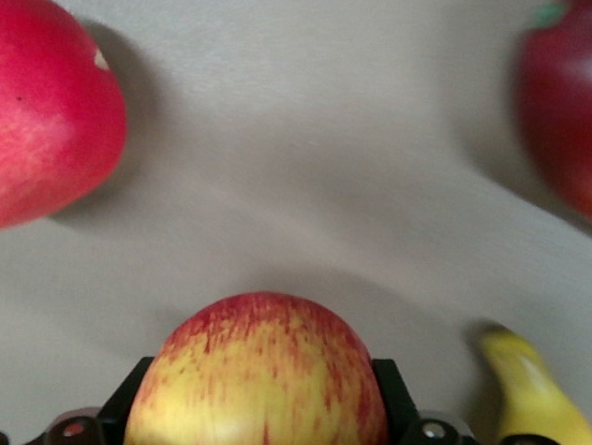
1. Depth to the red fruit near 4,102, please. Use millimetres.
120 mm.
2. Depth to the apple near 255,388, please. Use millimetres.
105 mm.
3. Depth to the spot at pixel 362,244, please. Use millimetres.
194 mm.
